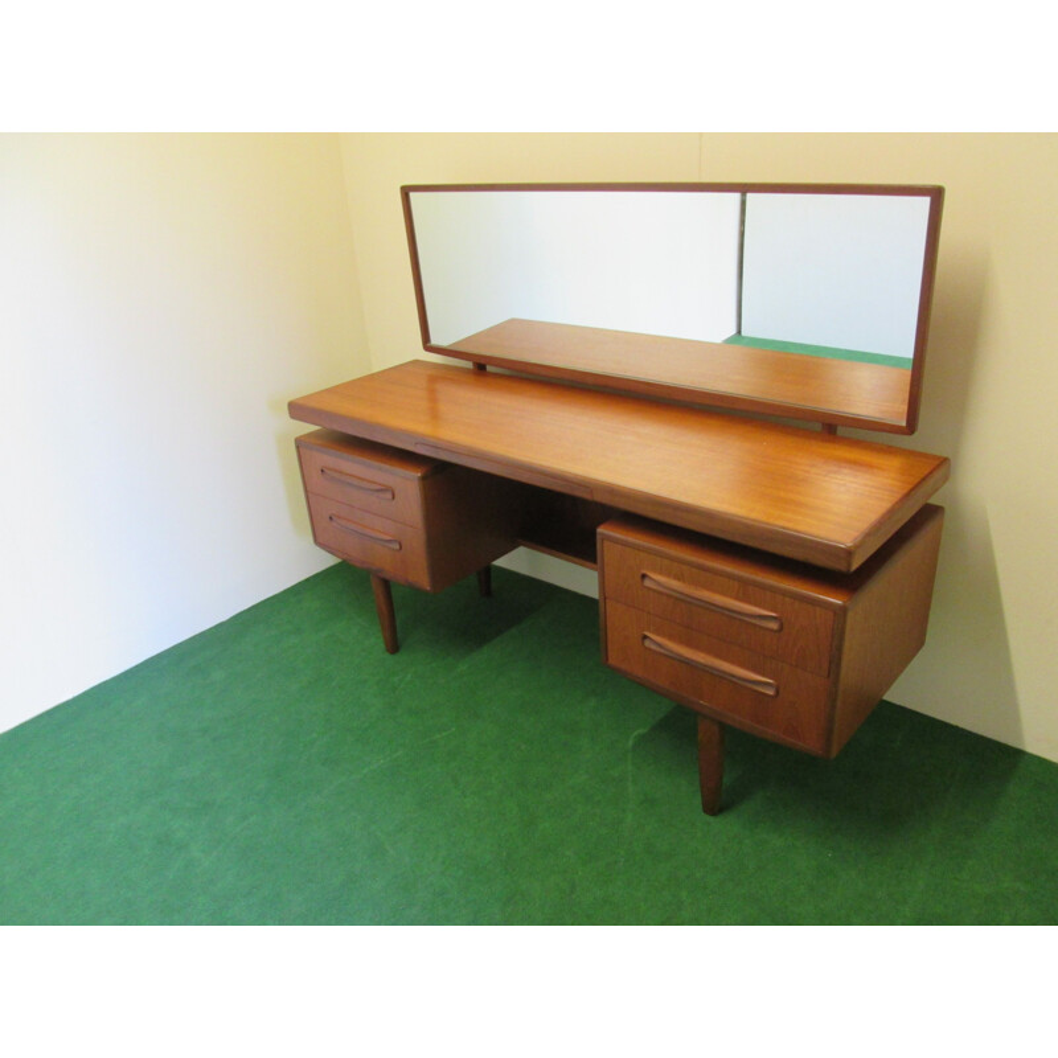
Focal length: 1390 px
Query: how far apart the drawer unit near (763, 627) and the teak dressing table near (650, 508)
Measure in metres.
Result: 0.29 metres
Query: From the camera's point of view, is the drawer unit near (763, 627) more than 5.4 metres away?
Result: Nope
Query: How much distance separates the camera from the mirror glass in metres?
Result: 2.80 metres
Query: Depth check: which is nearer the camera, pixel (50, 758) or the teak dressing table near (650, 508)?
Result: The teak dressing table near (650, 508)
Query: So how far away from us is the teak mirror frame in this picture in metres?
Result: 2.83 metres
